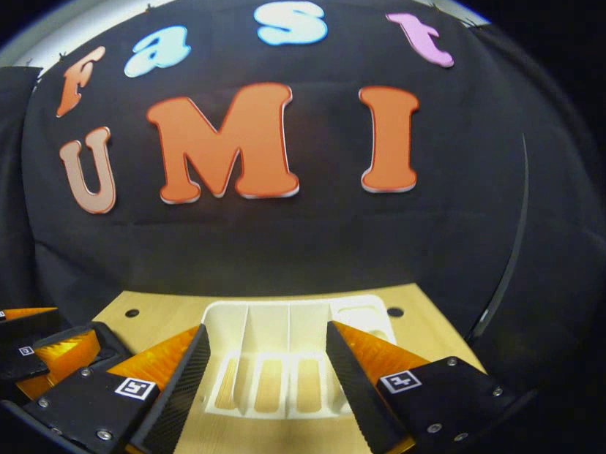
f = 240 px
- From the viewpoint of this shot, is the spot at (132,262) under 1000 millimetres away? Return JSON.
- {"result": true}
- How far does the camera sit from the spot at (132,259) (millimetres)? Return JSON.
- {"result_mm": 637}
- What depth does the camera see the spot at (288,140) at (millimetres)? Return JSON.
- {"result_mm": 484}
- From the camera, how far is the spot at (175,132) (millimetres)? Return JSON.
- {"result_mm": 465}
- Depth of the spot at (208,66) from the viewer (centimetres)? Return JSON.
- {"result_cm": 40.5}
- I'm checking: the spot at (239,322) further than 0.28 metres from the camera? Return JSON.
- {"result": true}
